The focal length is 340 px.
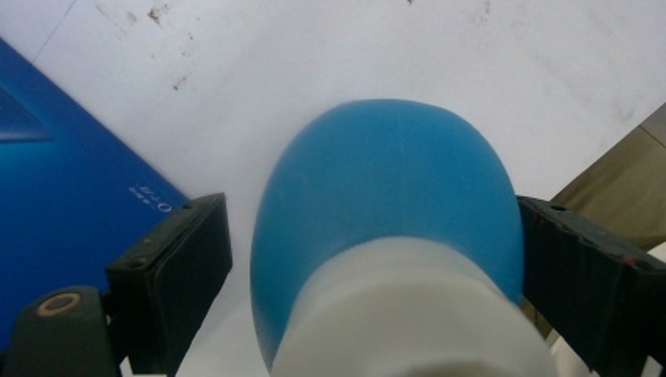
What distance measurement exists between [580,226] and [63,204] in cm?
19.5

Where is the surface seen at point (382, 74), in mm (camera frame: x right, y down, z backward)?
(31, -72, -215)

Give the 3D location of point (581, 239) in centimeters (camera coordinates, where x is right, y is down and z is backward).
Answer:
(5.4, 1.1, -7.3)

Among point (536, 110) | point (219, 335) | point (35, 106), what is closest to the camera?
point (35, 106)

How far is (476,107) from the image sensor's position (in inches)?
8.59

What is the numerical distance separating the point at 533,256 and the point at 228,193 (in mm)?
190

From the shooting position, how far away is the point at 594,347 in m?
0.070

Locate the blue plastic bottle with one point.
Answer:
(384, 204)

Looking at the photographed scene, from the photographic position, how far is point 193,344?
0.260 metres

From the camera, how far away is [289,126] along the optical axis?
222mm

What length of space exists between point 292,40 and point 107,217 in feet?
0.471

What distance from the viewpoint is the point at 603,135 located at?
8.67 inches

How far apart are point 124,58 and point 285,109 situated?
0.106 m

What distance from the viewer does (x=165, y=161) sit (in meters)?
0.228

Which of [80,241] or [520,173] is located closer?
[80,241]

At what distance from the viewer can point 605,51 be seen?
0.688ft

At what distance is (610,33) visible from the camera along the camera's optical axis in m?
0.208

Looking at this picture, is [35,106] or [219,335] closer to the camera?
[35,106]
